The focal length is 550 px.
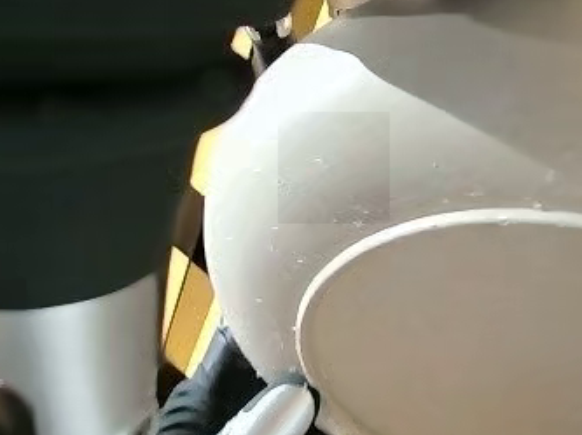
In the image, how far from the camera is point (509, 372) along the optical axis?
0.139m

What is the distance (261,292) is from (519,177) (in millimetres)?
84

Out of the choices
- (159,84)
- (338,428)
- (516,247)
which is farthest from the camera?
(338,428)

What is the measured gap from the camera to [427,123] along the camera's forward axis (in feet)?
0.374

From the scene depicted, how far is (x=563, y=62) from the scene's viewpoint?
0.105 m

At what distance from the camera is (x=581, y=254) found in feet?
0.358

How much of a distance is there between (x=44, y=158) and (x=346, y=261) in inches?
3.47

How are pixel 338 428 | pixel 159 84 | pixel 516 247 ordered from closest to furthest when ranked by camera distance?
1. pixel 159 84
2. pixel 516 247
3. pixel 338 428

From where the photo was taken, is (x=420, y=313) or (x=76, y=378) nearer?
(x=76, y=378)

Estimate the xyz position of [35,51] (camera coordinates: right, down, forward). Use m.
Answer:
(-0.023, -0.015, 0.053)

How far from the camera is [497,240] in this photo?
11.5 cm

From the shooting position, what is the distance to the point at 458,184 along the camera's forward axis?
0.114 m

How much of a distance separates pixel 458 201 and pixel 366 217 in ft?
0.073

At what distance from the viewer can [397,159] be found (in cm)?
11.9

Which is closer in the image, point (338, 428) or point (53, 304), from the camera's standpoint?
point (53, 304)

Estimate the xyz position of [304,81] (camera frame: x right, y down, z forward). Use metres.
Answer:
(0.004, -0.032, 0.130)

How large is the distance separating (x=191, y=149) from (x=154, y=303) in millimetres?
24

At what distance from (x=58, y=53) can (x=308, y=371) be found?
0.138m

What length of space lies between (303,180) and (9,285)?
0.076 m

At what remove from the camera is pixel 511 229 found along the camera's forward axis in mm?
112

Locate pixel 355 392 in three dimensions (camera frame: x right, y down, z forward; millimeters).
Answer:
(20, 55, 171)

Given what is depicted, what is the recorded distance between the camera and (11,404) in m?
0.079

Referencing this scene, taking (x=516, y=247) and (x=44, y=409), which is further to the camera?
(x=516, y=247)
